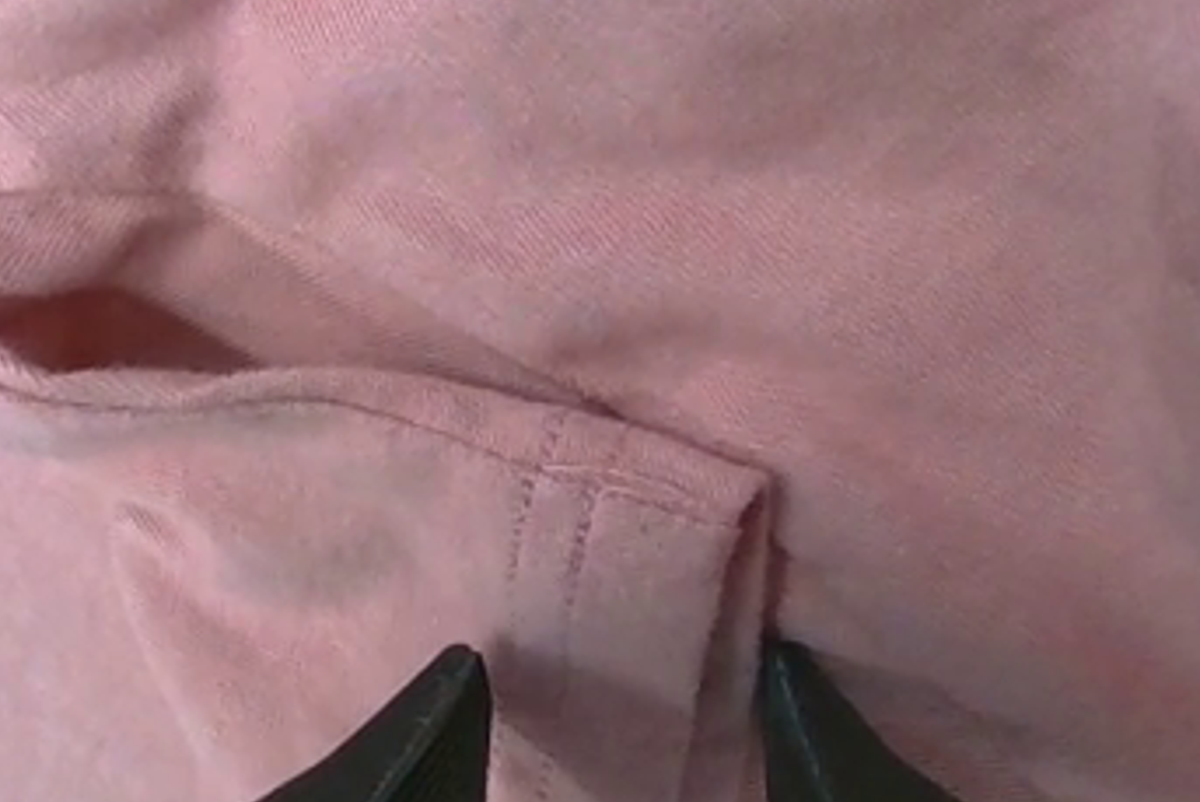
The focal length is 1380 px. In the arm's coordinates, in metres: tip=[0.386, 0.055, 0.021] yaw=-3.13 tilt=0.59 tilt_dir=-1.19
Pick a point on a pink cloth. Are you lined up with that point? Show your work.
Pink cloth: at (600, 162)
Going straight down, the gripper lands at: (618, 676)
Offset right in the image ≈ 0.000 m
Offset up in the image ≈ 0.054 m
Image right, in the arm's axes = (cos(yaw), sin(yaw)) = (cos(-3.13), sin(-3.13)) = (-1.000, -0.012)
Image up, in the arm's axes = (-sin(yaw), cos(yaw)) = (0.012, -1.000)
Move = offset right · image right + offset up · image up = 0.000 · (-1.000, -0.012) + 0.054 · (0.012, -1.000) = (0.001, -0.054) m
Goal = tip + move = (0.386, 0.055) + (0.001, -0.054) = (0.387, 0.001) m
Distance to move = √(0.001² + (-0.054)²) = 0.054 m
Lined up (within 0.02 m)? 0.054 ≥ 0.02, so no
